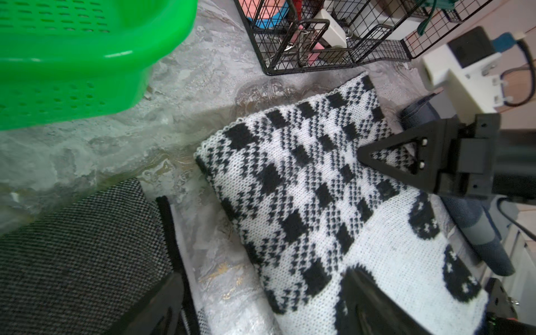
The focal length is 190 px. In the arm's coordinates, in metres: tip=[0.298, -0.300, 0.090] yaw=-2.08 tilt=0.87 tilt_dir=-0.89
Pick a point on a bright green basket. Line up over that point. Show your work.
Bright green basket: at (81, 50)
Where the gripper would land: (227, 261)
Error right in the picture ≈ -0.085 m
Error up in the picture ≈ 0.081 m
Picture right, in the arm's axes = (cos(yaw), sin(yaw)) = (cos(-2.08), sin(-2.08)) = (-0.487, -0.873)
Picture up, in the arm's axes = (-sin(yaw), cos(yaw)) = (0.873, -0.487)
Move = error right * picture right + error up * picture up = -0.085 * (-0.487, -0.873) + 0.081 * (0.873, -0.487) = (0.112, 0.035) m
Goal = tip + move = (0.298, -0.300) + (0.112, 0.035) = (0.410, -0.265) m
Distance to move = sqrt(0.112^2 + 0.035^2) = 0.117 m
Already lined up (within 0.02 m)? 0.117 >= 0.02, so no
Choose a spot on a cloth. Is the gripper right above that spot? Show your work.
Cloth: at (322, 218)
Where the gripper would land: (227, 261)
Error right in the picture ≈ 0.080 m
Error up in the picture ≈ 0.035 m
Picture right, in the arm's axes = (cos(yaw), sin(yaw)) = (cos(-2.08), sin(-2.08)) = (-0.487, -0.873)
Picture up, in the arm's axes = (-sin(yaw), cos(yaw)) = (0.873, -0.487)
Move = error right * picture right + error up * picture up = 0.080 * (-0.487, -0.873) + 0.035 * (0.873, -0.487) = (-0.008, -0.087) m
Goal = tip + move = (0.298, -0.300) + (-0.008, -0.087) = (0.290, -0.387) m
Distance to move = sqrt((-0.008)^2 + (-0.087)^2) = 0.087 m
Lined up (within 0.02 m)? 0.087 >= 0.02, so no
